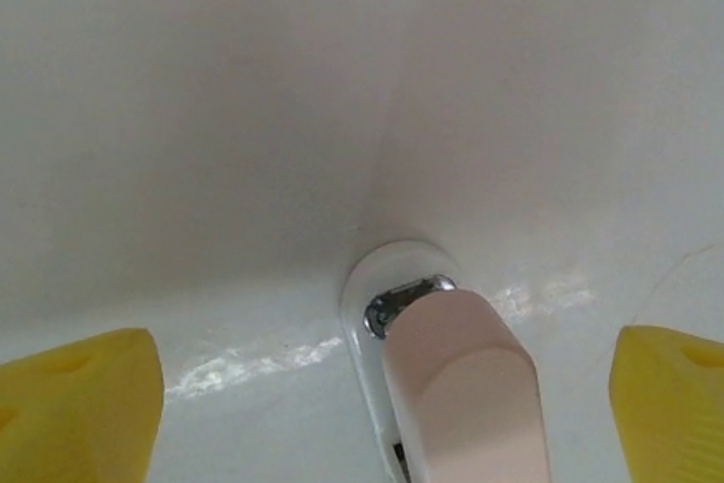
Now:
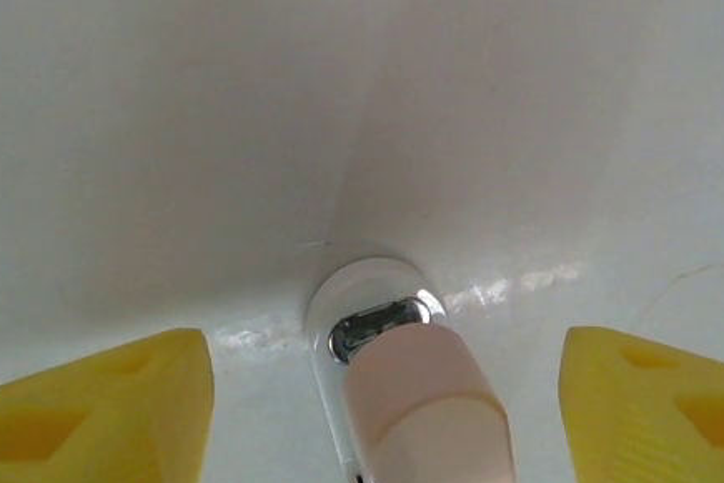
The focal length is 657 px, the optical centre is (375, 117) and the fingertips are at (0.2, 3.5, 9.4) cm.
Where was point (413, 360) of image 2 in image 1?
[446, 318]
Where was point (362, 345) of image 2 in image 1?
[395, 318]
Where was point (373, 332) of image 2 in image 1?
[405, 306]
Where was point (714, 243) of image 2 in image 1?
[716, 224]
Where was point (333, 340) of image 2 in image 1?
[368, 317]
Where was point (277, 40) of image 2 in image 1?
[309, 41]
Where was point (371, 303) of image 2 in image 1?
[402, 281]
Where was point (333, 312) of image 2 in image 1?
[367, 290]
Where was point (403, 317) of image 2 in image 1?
[432, 291]
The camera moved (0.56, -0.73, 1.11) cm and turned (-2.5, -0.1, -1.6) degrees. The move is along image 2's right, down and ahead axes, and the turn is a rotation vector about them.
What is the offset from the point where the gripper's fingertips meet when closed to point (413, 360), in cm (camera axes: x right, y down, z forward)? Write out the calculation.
Match in image 1: (446, 318)
Lens distortion: small
With the camera's turn undone = (446, 318) rotated by (2.5, 0.1, 1.6) degrees = (441, 289)
Parallax in y = 289 − 360 = -71 px
Pixels from centre = 289 − 117 = 172 px
Depth = (focal length × move down − pixels from centre × move ahead) ÷ parallax = (657 × (-0.73) − 172 × 1.11) ÷ (-71) = (-479.61 − 190.92) ÷ (-71) = -670.53 ÷ (-71) = 9.4 cm
Right of the camera = (x − centre x) × depth ÷ focal length = (413 − 375) × 9.4 ÷ 657 = 0.5 cm
Down from the camera = (y − centre y) × depth ÷ focal length = (360 − 117) × 9.4 ÷ 657 = 3.5 cm
Offset = (right, down, depth) − fingertips = (0.5, 3.5, 9.4) − (0.2, 3.5, 9.4) = (0.3, 0.0, 0.0) cm
Is that point where the fingertips would close? yes
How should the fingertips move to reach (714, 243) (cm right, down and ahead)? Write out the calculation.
Match in image 1: (716, 224)
Lens distortion: small
With the camera's turn undone = (716, 224) rotated by (2.5, 0.1, 1.6) degrees = (713, 204)
Parallax in y = 204 − 243 = -39 px
Pixels from centre = 204 − 117 = 87 px
Depth = (focal length × move down − pixels from centre × move ahead) ÷ parallax = (657 × (-0.73) − 87 × 1.11) ÷ (-39) = (-479.61 − 96.57) ÷ (-39) = -576.18 ÷ (-39) = 14.8 cm
Right of the camera = (x − centre x) × depth ÷ focal length = (714 − 375) × 14.8 ÷ 657 = 7.6 cm
Down from the camera = (y − centre y) × depth ÷ focal length = (243 − 117) × 14.8 ÷ 657 = 2.8 cm
Offset = (right, down, depth) − fingertips = (7.6, 2.8, 14.8) − (0.2, 3.5, 9.4) = (7.4, -0.7, 5.4) cm
Is that point where the fingertips would close? no
